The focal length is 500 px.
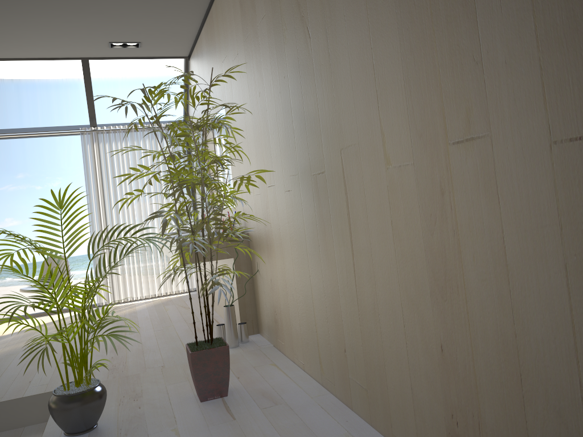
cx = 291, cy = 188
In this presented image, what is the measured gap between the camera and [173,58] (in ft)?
18.7

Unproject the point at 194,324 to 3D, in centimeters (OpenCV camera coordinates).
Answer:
(-51, 71, 264)

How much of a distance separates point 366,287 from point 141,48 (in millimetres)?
4199

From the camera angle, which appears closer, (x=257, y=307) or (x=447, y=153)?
(x=447, y=153)

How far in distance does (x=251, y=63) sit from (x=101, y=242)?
3.51 metres

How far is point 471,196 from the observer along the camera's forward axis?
1377 millimetres

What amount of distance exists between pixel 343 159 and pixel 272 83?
999 millimetres

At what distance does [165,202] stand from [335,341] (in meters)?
4.15

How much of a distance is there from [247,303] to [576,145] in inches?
122

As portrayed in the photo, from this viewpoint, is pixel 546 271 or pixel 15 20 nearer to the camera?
pixel 546 271

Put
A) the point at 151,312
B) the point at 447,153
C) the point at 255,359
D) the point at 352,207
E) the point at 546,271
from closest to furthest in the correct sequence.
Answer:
the point at 546,271, the point at 447,153, the point at 352,207, the point at 255,359, the point at 151,312

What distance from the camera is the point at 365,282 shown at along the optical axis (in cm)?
205

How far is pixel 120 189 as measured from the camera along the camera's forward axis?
5.97 metres

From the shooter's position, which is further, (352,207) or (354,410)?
(354,410)

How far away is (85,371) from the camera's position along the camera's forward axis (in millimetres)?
2404

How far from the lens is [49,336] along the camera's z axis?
2.25 meters

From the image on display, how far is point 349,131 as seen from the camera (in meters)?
2.05

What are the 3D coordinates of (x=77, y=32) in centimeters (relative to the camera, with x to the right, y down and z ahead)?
(-199, -144, 467)

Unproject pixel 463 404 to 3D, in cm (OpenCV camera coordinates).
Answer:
(51, 65, 150)

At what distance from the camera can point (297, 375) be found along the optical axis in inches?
111

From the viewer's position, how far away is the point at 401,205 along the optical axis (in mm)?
1728

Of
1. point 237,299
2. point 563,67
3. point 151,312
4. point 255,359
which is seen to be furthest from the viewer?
point 151,312

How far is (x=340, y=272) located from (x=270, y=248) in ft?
3.68
